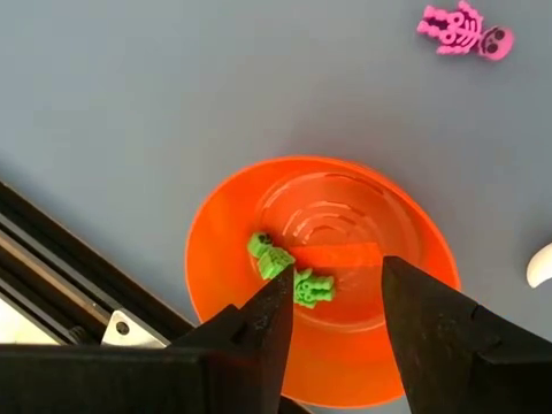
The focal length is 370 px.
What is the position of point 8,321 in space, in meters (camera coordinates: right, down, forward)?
(-0.195, 0.084, 0.279)

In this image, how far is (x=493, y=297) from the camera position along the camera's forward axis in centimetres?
17.5

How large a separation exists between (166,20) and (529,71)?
0.164m

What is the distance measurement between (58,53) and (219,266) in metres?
0.149

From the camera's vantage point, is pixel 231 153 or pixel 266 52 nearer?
pixel 266 52

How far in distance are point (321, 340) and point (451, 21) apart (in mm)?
161

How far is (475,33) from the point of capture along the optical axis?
5.38 inches

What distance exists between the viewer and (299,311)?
0.207m

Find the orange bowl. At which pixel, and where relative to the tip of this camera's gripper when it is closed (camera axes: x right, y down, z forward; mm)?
(384,224), offset (37, -12, 70)

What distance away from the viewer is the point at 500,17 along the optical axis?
0.140 meters

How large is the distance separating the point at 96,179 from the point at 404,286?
206mm

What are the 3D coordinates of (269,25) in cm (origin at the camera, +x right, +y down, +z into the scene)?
(-0.3, -8.2, 16.9)

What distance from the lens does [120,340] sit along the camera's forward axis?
0.788 ft

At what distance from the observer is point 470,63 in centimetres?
14.8

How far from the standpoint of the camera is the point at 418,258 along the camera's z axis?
0.175 meters

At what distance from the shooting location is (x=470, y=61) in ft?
0.485

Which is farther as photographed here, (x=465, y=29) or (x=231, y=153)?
(x=231, y=153)

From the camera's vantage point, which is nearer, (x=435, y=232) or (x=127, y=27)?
(x=435, y=232)
